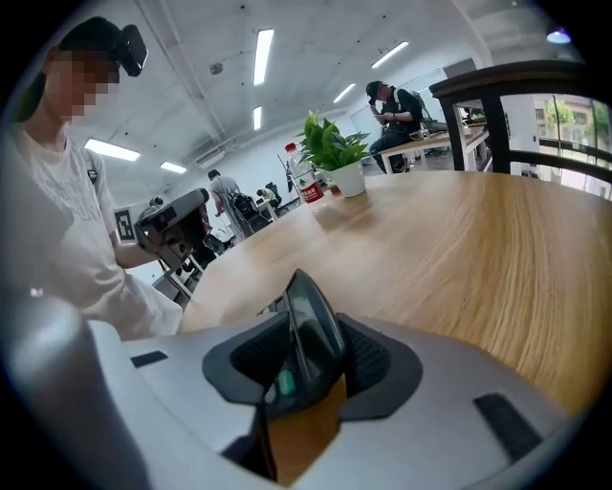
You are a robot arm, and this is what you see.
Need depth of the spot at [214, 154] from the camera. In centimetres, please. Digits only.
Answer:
396
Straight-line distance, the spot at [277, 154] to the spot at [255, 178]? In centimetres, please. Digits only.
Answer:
122
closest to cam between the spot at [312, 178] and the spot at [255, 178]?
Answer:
spot at [312, 178]
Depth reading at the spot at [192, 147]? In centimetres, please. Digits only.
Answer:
329
